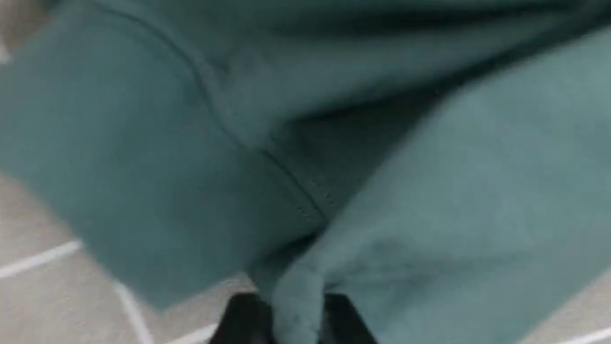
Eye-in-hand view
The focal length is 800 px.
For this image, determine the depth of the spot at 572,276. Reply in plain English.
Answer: The spot at 572,276 sits 0.235 metres from the camera.
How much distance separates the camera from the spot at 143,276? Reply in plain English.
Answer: Measured from the camera, the spot at 143,276 is 0.234 metres away.
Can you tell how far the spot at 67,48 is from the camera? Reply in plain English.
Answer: From the viewpoint of this photo, the spot at 67,48 is 0.211 metres away.
